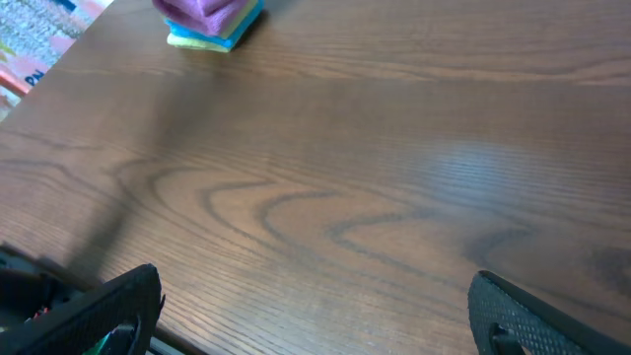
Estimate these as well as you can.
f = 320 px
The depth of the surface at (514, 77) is 14.5 inches.
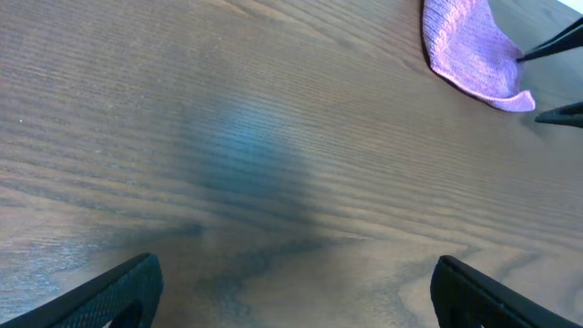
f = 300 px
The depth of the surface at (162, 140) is 7.1 inches.
